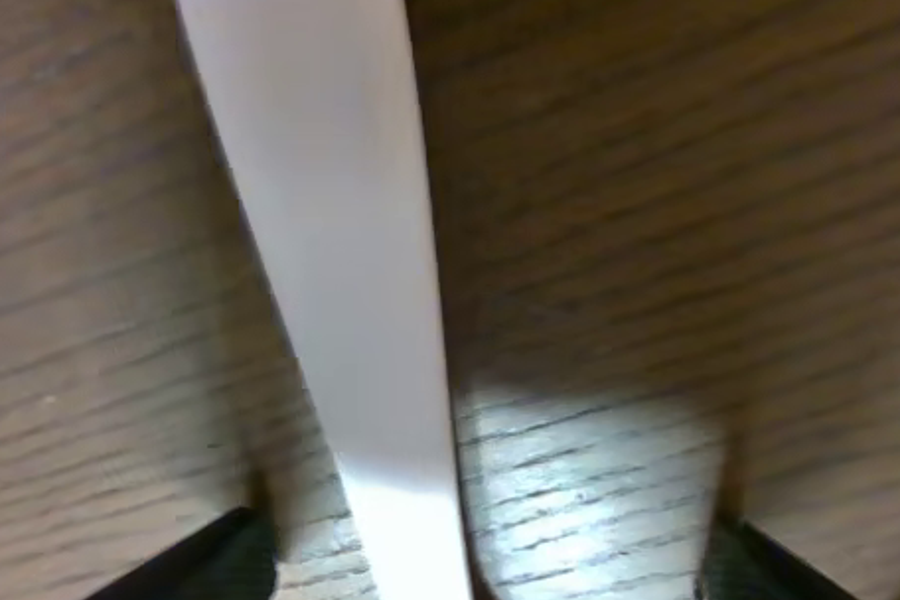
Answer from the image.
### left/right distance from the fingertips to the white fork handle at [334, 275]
Left by 0.02 metres

